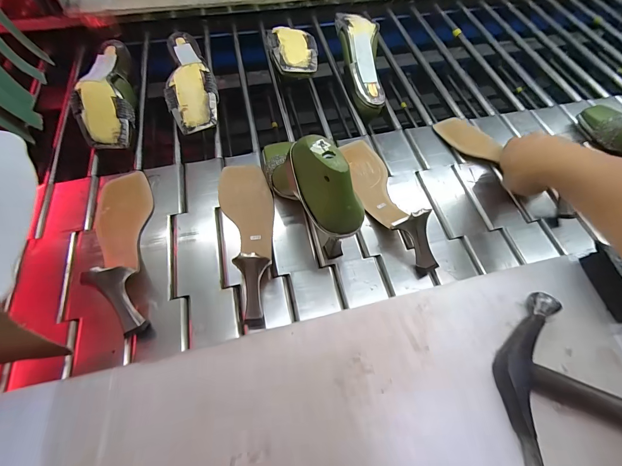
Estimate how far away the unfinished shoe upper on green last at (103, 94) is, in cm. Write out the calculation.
Opposite edges: (107, 40), (107, 149)
Actual size ≈ 18.3 cm
Size in the image = 149 - 40 = 109 px
Focal length ≈ 300 px
Depth = focal length · actual size / size in the image = 300 · 18.3 / 109 = 50.4 cm
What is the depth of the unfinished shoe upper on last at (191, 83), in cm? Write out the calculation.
Opposite edges: (177, 32), (199, 131)
Actual size ≈ 18.2 cm
Size in the image = √((199 - 177)² + (131 - 32)²) = 101 px
Depth = focal length · actual size / size in the image = 300 · 18.2 / 101 = 54.1 cm
